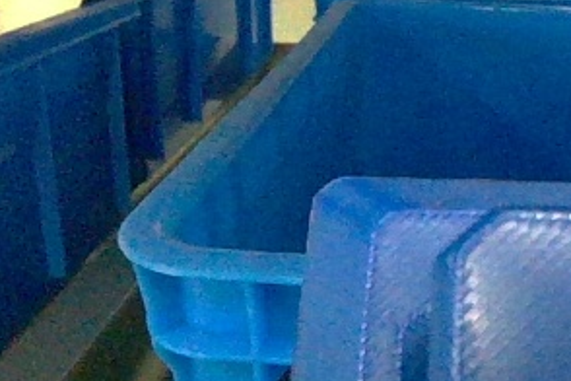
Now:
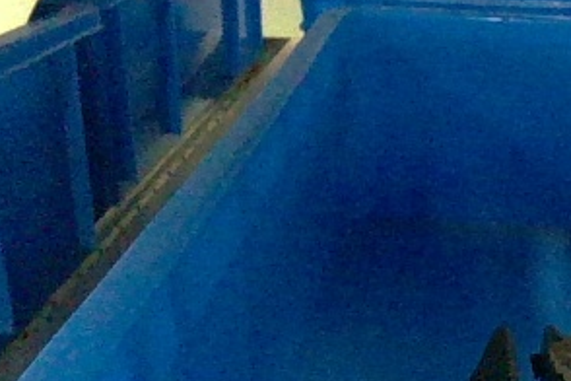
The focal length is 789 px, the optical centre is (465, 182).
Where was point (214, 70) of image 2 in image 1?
[226, 74]
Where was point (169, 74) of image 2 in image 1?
[191, 70]
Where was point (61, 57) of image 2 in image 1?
[106, 38]
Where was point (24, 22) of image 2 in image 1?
[77, 5]
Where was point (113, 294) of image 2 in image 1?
[189, 171]
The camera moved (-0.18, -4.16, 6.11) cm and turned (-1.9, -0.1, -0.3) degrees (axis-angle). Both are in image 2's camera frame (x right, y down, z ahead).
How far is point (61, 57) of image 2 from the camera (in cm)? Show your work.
Same point in image 1: (106, 38)
Lens distortion: small
With the camera's turn undone = (106, 38) rotated by (1.9, 0.1, 0.3) degrees = (106, 9)
Parallax in y = 9 - 57 = -48 px
Pixels from centre = 9 - 182 = -173 px
Depth = (focal length * move down - pixels from centre * move ahead) / parallax = (789 * (-4.16) - (-173) * 6.11) / (-48) = (-3282.24 - (-1057.03)) / (-48) = -2225.21 / (-48) = 46.4 cm
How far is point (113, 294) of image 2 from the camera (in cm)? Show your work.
Same point in image 1: (189, 171)
Lens distortion: small
With the camera's turn undone = (189, 171) rotated by (1.9, 0.1, 0.3) degrees = (190, 143)
Parallax in y = 143 - 294 = -151 px
Pixels from centre = 143 - 182 = -39 px
Depth = (focal length * move down - pixels from centre * move ahead) / parallax = (789 * (-4.16) - (-39) * 6.11) / (-151) = (-3282.24 - (-238.29)) / (-151) = -3043.95 / (-151) = 20.2 cm
